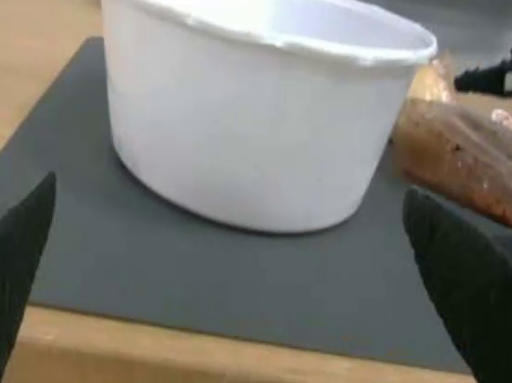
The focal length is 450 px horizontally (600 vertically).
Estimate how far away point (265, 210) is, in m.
0.266
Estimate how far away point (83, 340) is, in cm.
20.7
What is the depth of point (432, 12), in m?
2.816
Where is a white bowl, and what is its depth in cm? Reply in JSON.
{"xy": [256, 90], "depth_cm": 22.7}
